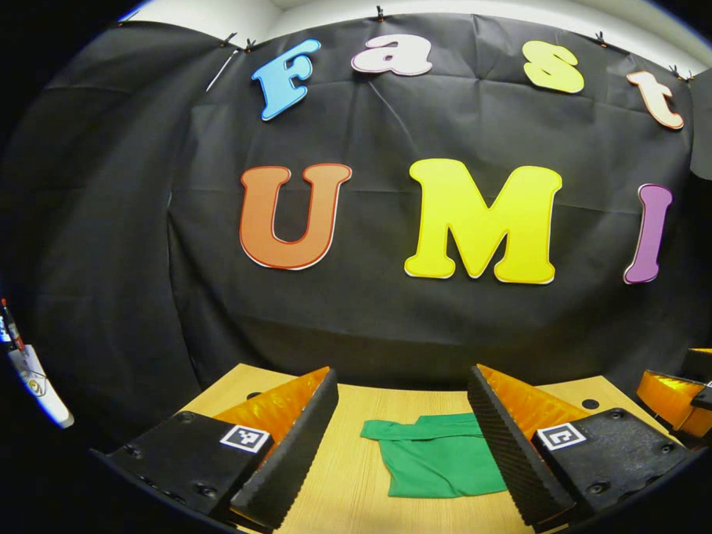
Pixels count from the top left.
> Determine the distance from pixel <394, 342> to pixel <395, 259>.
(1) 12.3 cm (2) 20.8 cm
(2) 20.8 cm
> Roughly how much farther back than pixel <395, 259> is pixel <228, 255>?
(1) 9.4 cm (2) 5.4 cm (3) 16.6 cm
(1) 9.4 cm
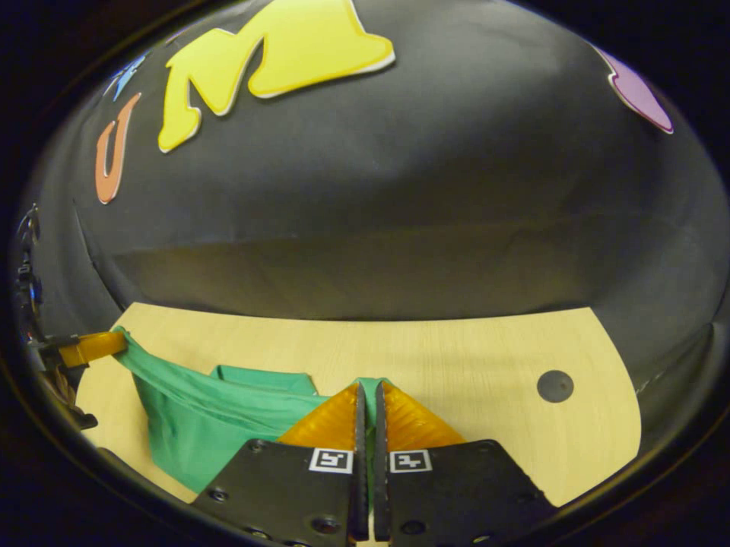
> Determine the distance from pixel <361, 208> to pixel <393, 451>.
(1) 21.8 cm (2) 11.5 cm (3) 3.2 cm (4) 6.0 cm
(1) 21.8 cm
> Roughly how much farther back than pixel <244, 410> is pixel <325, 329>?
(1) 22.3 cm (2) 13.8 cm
(2) 13.8 cm
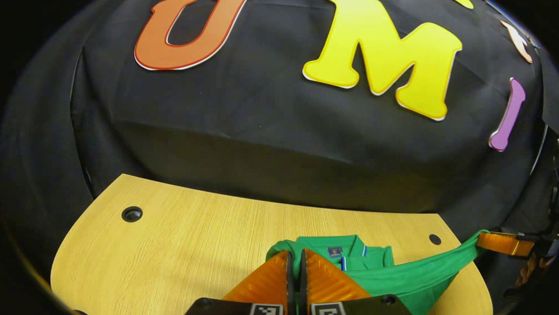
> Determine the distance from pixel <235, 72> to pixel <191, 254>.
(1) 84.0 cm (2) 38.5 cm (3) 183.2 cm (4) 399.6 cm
(2) 38.5 cm
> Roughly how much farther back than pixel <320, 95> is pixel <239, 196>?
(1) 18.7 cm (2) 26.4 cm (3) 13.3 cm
(3) 13.3 cm
